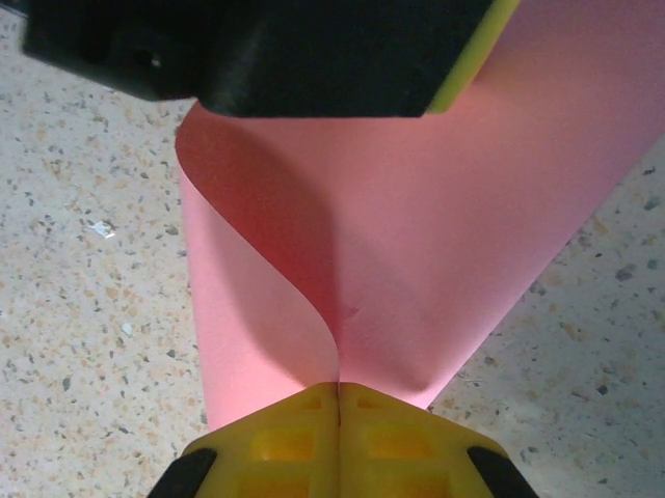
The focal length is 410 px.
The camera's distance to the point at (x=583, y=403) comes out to four inches.
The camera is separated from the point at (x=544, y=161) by four inches.
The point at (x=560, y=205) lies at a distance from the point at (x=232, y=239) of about three inches.
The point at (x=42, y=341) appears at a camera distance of six inches.
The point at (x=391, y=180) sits four inches from the camera.
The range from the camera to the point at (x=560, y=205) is four inches.
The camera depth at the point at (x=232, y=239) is four inches.
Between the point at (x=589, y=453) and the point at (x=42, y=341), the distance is seven inches.
